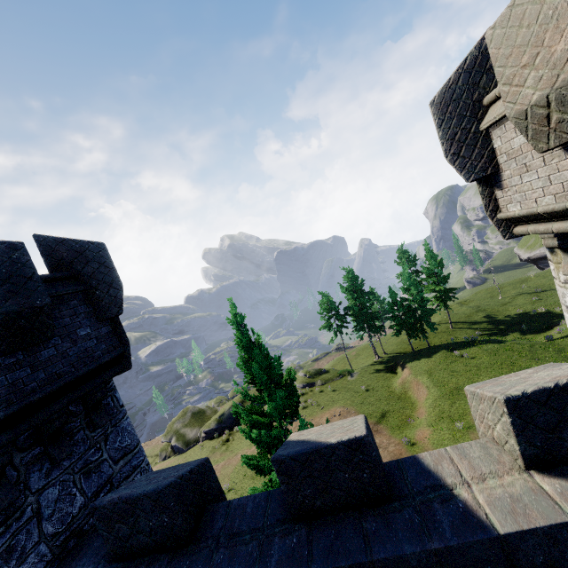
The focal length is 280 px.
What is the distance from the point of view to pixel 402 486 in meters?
3.84

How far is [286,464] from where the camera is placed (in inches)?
150

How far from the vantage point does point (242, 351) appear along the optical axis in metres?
10.8

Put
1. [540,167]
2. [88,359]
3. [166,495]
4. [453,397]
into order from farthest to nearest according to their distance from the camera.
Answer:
1. [453,397]
2. [88,359]
3. [540,167]
4. [166,495]

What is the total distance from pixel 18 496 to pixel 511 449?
283 inches

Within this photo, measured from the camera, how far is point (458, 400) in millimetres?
23359

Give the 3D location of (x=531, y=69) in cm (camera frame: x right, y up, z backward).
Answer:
(296, 257, -340)

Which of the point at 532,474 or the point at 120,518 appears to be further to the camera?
the point at 120,518

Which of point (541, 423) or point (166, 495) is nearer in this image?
point (541, 423)

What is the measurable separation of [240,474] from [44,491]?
28685 millimetres

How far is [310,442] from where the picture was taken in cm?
398

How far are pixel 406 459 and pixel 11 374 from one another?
6374mm

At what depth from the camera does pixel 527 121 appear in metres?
3.78

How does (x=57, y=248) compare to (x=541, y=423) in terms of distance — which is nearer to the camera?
(x=541, y=423)

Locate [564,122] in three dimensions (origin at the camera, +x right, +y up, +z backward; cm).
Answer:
(336, 194, -341)

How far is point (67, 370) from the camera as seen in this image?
5.52m

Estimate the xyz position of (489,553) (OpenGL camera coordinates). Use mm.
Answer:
(2153, -2823, -2977)

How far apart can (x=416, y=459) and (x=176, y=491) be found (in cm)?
361

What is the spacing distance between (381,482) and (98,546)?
4.90 m

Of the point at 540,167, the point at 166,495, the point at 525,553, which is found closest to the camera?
the point at 525,553

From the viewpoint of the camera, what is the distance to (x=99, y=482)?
19.3 ft

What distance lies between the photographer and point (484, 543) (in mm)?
2969

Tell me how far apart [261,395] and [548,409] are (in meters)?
8.99
